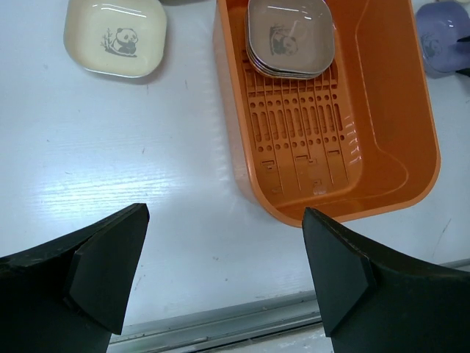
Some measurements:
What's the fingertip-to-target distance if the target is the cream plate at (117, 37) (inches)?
17in
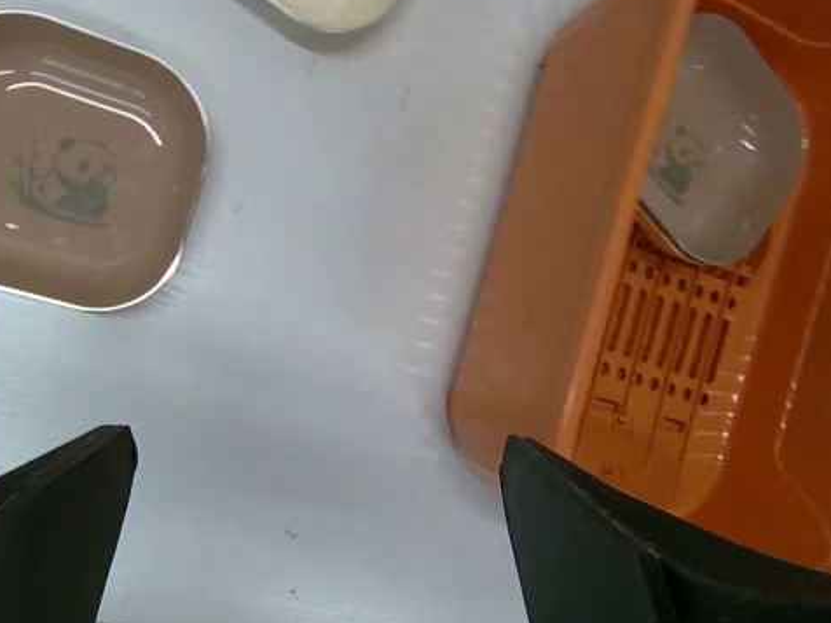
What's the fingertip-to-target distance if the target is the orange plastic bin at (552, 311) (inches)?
9in
